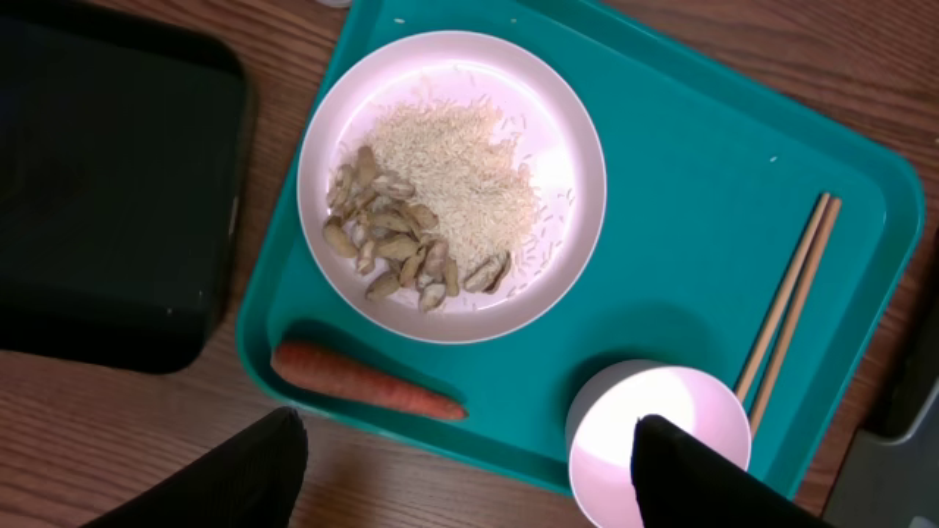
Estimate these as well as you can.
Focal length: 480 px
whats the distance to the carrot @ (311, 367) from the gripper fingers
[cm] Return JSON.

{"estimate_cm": 21.5}

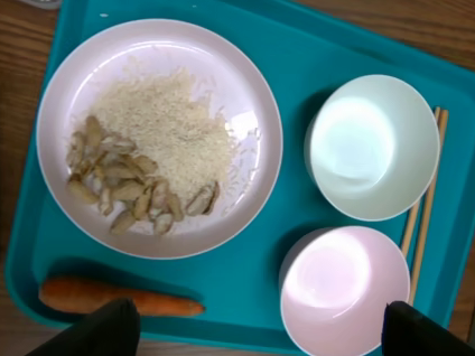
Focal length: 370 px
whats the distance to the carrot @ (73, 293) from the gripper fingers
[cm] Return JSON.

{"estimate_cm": 23.4}

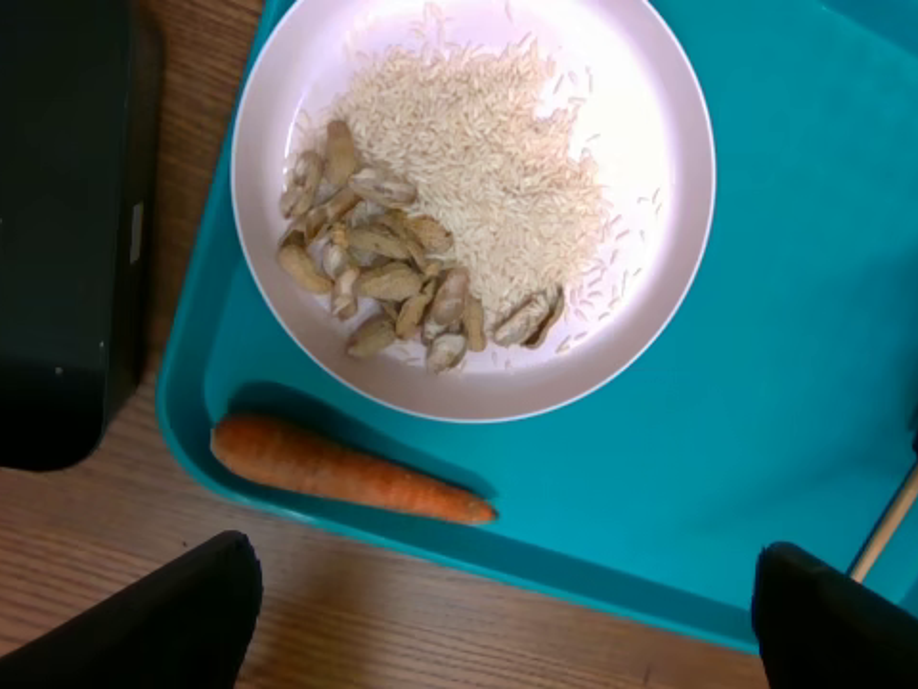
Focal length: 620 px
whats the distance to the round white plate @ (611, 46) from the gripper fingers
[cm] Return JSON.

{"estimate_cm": 21.2}

